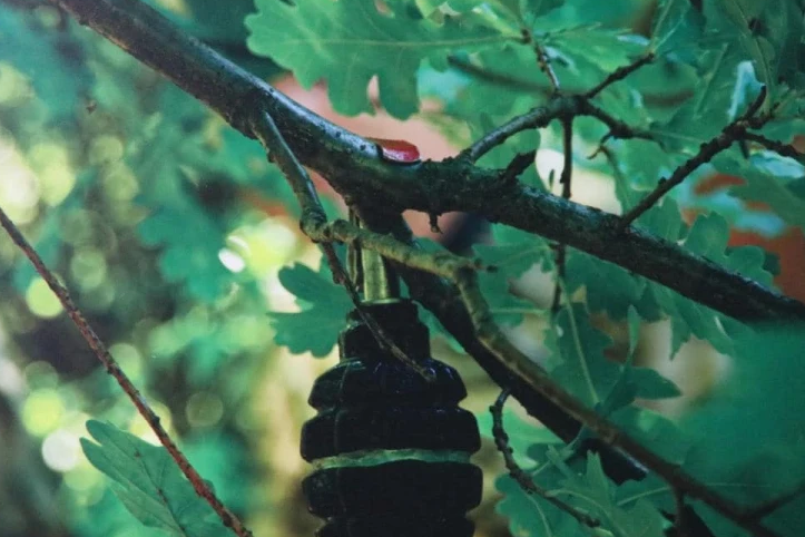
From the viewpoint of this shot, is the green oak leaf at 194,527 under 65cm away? yes
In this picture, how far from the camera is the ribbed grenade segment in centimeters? about 40.7cm
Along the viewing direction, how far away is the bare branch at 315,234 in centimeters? about 38.0cm
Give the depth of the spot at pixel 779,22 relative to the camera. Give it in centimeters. about 42.6cm
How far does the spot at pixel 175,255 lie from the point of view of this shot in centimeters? about 46.9cm
